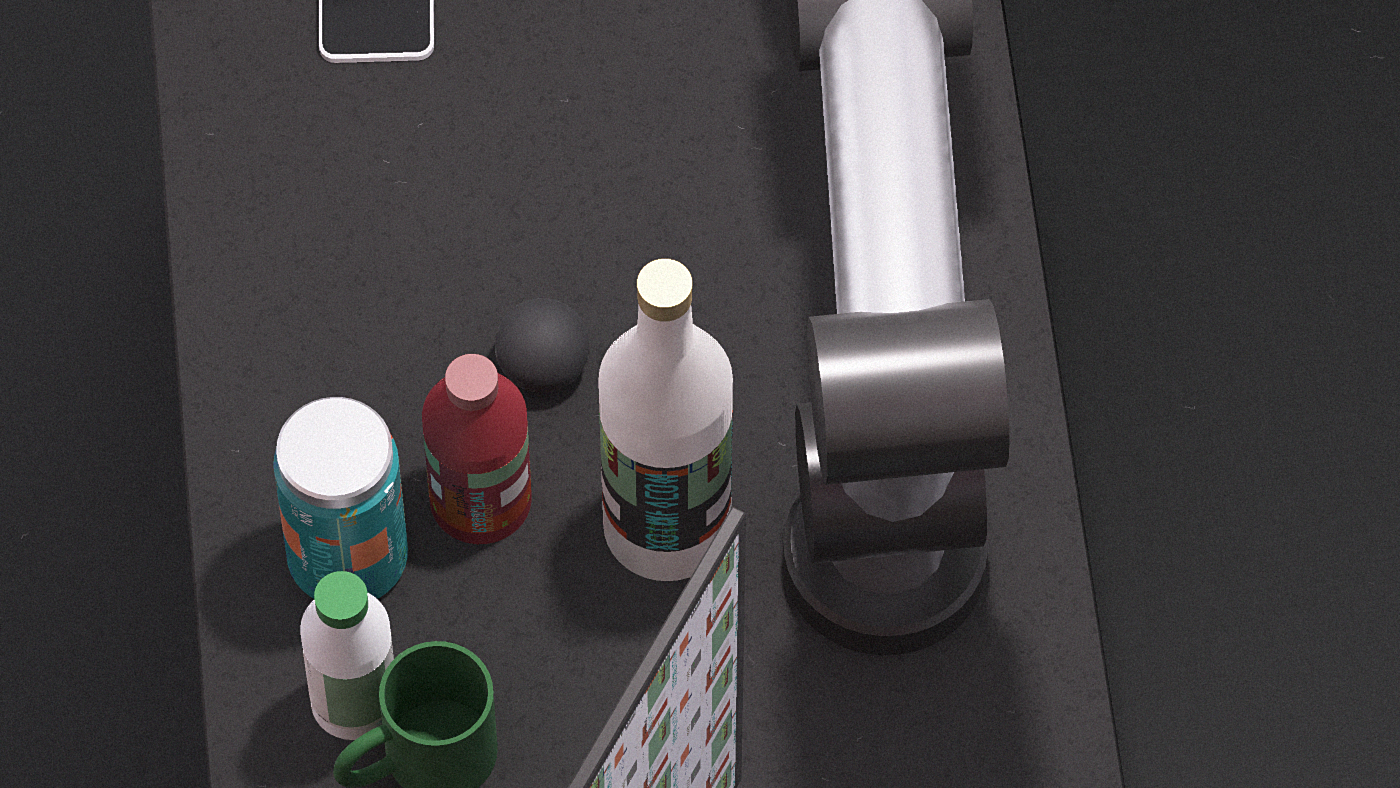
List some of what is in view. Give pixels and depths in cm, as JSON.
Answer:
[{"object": "mug", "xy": [429, 722], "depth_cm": 336.7}]

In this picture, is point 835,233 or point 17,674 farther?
point 17,674

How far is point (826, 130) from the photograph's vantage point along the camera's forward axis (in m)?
3.249

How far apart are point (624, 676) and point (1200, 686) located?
820 mm

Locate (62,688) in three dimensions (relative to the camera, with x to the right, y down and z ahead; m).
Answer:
(-0.453, 0.209, 4.098)

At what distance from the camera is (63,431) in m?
4.192

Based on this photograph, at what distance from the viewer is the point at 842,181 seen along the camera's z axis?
3206 mm

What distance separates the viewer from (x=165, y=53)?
140.89 inches

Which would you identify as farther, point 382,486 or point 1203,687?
point 1203,687

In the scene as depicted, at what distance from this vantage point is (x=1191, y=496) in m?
4.168

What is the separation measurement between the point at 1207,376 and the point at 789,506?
0.843 metres

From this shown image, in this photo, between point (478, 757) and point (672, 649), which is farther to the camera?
point (478, 757)

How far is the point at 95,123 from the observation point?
431.0 cm

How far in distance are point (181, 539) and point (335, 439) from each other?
0.877 metres

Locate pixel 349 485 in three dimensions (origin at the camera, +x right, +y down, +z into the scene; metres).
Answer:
(-0.199, 0.052, 3.280)

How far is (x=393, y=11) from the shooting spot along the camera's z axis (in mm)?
3583

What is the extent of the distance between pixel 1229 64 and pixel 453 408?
1.183m

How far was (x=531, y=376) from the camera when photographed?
11.261ft
